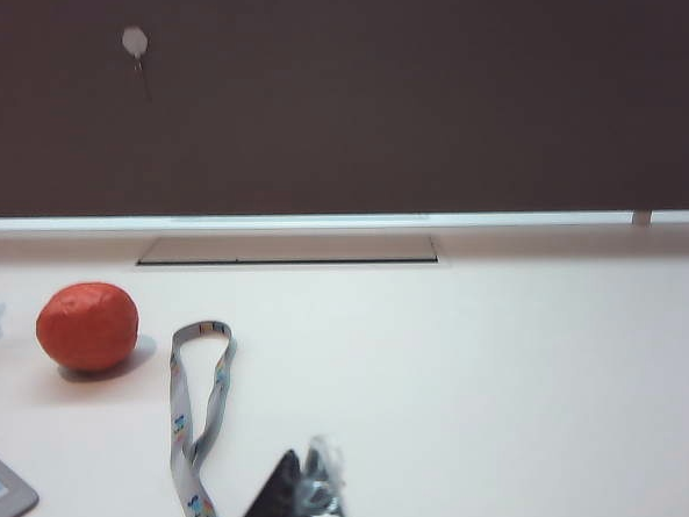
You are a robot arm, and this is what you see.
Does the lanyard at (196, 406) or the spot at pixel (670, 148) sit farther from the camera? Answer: spot at pixel (670, 148)
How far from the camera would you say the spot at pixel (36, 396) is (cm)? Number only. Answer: 41.2
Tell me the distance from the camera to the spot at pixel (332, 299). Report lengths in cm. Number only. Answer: 55.5
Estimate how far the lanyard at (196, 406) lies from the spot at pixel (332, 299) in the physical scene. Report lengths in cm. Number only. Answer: 20.0
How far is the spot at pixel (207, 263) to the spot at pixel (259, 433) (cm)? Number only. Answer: 32.9
